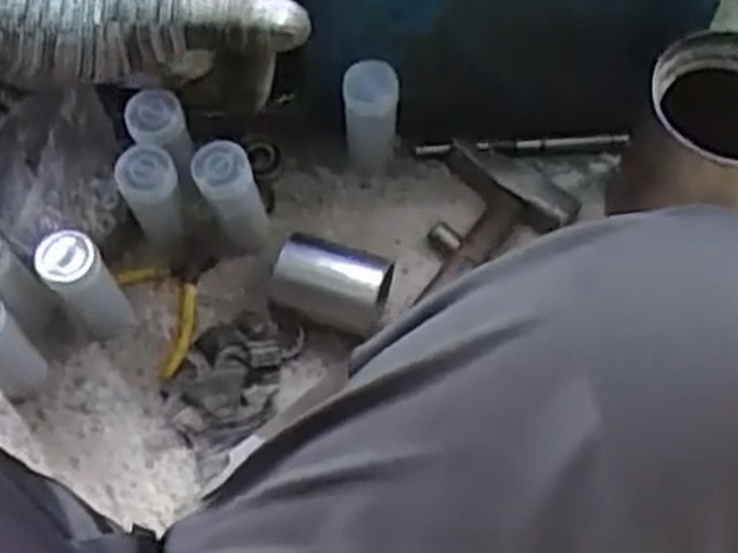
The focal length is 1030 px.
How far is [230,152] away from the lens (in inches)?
31.44

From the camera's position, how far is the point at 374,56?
83.9 centimetres

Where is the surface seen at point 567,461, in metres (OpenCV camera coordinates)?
(0.056, 0.052, 0.290)

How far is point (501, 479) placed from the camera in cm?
29.5

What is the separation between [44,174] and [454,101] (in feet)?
1.125

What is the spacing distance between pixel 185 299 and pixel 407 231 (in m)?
0.193

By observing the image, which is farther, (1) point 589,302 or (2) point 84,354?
(2) point 84,354

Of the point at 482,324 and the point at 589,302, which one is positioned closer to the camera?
the point at 589,302

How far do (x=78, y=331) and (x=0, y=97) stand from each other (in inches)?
8.57

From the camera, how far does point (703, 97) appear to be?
0.787m

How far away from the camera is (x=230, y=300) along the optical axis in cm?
86.5

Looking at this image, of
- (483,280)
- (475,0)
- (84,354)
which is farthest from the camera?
(84,354)

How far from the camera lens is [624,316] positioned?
0.298 metres

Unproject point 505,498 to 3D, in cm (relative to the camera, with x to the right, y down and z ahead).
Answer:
(3.9, 6.3, 29.3)

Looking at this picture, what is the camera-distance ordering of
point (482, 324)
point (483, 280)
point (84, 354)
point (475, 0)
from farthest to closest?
1. point (84, 354)
2. point (475, 0)
3. point (483, 280)
4. point (482, 324)

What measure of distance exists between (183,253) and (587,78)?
365 millimetres

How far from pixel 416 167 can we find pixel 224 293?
0.662ft

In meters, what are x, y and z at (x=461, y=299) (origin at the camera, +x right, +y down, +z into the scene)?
(0.034, 0.008, 0.373)

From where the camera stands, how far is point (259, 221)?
2.794ft

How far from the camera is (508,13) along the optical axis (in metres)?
0.785

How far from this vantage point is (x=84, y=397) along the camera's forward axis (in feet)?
2.768

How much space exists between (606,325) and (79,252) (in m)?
0.531

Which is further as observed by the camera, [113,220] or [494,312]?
[113,220]
